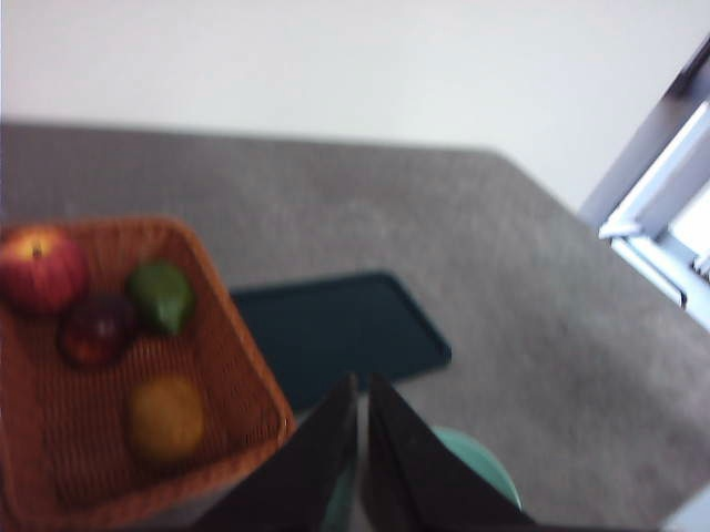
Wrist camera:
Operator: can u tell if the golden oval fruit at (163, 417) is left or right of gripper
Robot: With the gripper as reference, the golden oval fruit at (163, 417) sits to the left.
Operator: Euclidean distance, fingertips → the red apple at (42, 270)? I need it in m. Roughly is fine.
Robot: Right now, the red apple at (42, 270) is 0.39m from the gripper tips.
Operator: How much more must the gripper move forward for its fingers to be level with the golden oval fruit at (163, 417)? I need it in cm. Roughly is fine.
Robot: Along the tool axis, the golden oval fruit at (163, 417) sits beyond the tool tip by 20cm.
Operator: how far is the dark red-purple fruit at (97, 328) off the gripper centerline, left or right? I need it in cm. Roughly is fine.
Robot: The left-right offset of the dark red-purple fruit at (97, 328) with respect to the end effector is 21cm to the left.
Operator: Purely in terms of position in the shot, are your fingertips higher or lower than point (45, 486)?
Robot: In the shot, the fingertips appear higher than point (45, 486).
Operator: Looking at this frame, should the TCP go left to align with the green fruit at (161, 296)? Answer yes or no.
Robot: Yes.
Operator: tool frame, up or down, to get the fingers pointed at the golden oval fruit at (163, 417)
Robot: For pointing at the golden oval fruit at (163, 417), the required vertical shift in the tool frame is down.
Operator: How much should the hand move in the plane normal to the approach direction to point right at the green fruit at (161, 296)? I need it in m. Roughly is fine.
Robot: The alignment correction needed for the green fruit at (161, 296) in the tool frame is 0.18m to the left and 0.11m down.
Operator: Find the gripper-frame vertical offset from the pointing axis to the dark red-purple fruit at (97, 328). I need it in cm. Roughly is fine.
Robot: In the gripper's frame, the vertical correction needed to align with the dark red-purple fruit at (97, 328) is 12cm down.
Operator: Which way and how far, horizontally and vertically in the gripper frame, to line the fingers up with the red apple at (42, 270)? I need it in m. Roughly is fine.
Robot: In the gripper's frame, pointing the fingers straight at the red apple at (42, 270) calls for a shift of 0.26m to the left and 0.07m down.
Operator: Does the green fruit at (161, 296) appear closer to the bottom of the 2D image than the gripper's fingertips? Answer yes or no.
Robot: No.
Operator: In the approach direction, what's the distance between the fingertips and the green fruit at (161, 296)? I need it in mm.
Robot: Counting only the direction the gripper points, the green fruit at (161, 296) is ahead of the jaw tips by 307mm.
